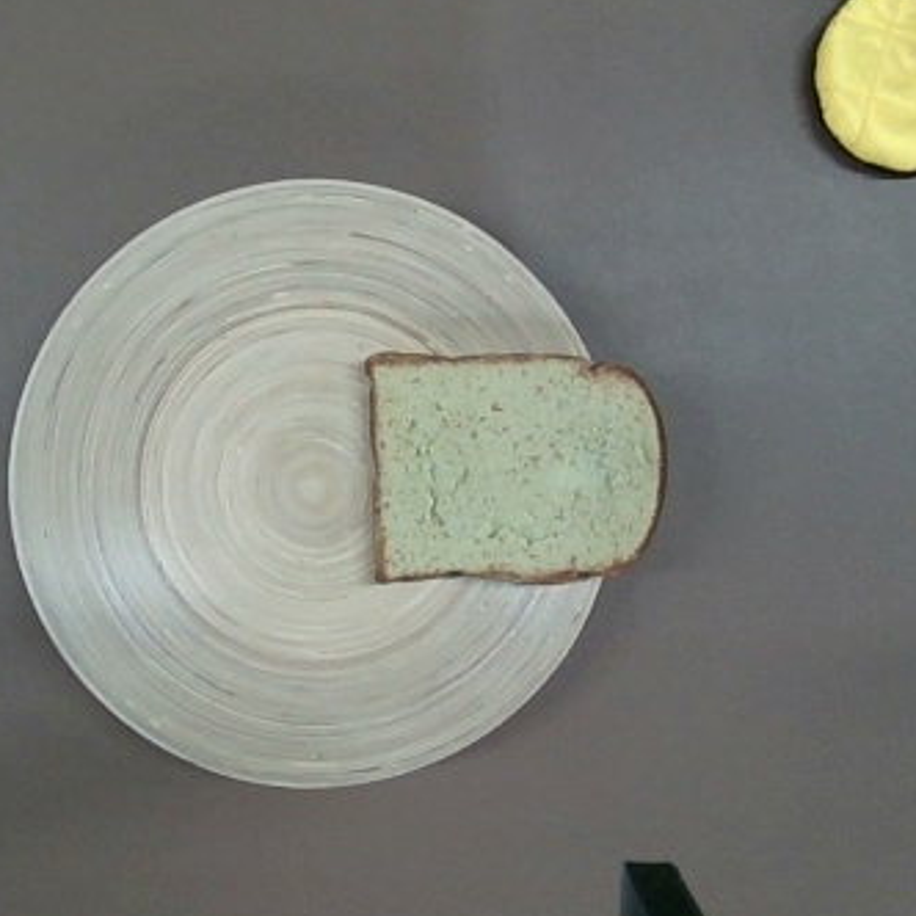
Operator: Suppose a robot drags the plate seen at (x=188, y=470) a little to the right. Relative to the image, is that toward the centre or away from the centre?
Robot: toward the centre
Operator: If one sentence says the plate seen at (x=188, y=470) is not left of centre and another says the plate seen at (x=188, y=470) is not right of centre, which sentence is correct, the first or the second?
Robot: the second
